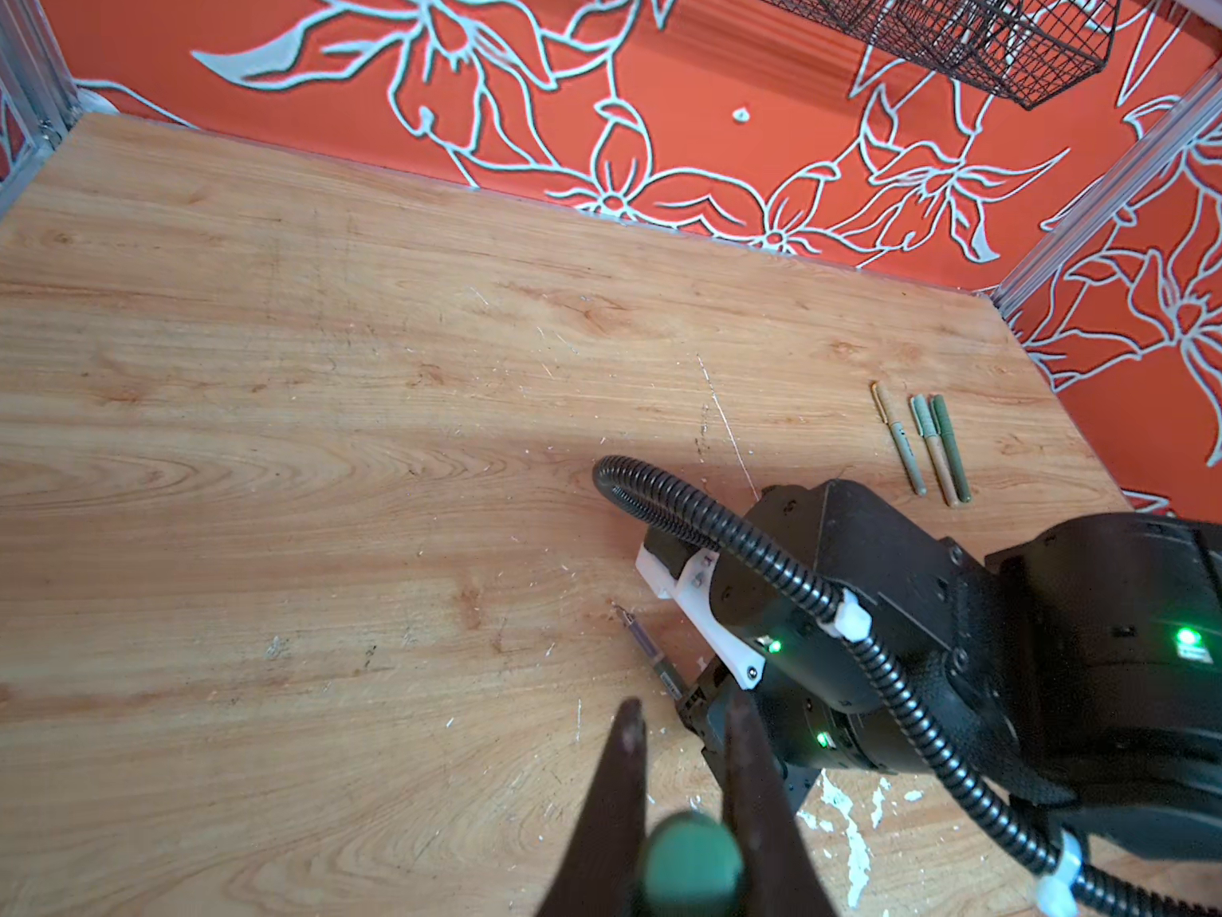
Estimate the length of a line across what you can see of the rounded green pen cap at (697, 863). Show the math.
Actual span ≈ 1.2 cm
Endpoints: (640, 863), (744, 863)
Apparent span = 744 - 640 = 104 px
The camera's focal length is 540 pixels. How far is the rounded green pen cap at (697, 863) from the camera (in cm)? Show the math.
Distance = focal length × actual span / apparent span = 540 × 1.2 / 104 = 6.2 cm
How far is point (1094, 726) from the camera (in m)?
0.145
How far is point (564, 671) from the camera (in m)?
0.341
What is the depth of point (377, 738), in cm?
29.1
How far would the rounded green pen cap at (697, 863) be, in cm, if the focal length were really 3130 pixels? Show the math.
Distance = focal length × actual span / apparent span = 3130 × 1.2 / 104 = 36.1 cm
